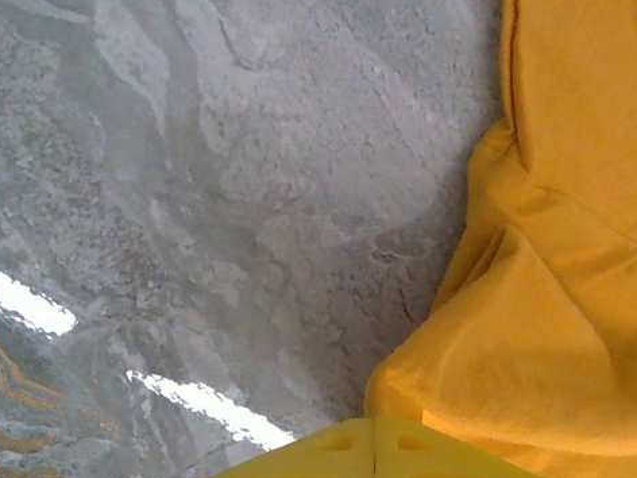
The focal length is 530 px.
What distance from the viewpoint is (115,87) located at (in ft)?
0.42

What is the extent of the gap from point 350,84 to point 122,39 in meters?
0.06

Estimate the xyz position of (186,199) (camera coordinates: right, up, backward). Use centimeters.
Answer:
(-3.2, 1.0, -13.5)

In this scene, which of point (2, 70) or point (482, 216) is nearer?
point (2, 70)

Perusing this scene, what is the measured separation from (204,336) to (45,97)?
0.223 feet

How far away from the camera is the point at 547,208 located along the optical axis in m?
0.15

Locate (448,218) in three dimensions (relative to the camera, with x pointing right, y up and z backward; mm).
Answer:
(37, 6, -148)

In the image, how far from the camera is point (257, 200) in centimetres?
13.8

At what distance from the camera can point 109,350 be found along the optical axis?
0.453 ft

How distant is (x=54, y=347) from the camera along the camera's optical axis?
0.14 meters

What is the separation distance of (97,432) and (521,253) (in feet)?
0.40

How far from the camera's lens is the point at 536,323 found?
144 mm

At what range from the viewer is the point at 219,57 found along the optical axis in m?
0.13

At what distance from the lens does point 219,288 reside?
5.52 inches

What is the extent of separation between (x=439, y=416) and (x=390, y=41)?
0.10m

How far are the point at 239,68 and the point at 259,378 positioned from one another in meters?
0.08

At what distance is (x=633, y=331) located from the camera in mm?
160

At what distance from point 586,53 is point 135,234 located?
0.13 meters

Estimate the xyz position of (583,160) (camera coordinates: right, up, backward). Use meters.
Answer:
(0.078, 0.023, -0.151)

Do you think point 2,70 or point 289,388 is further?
point 289,388
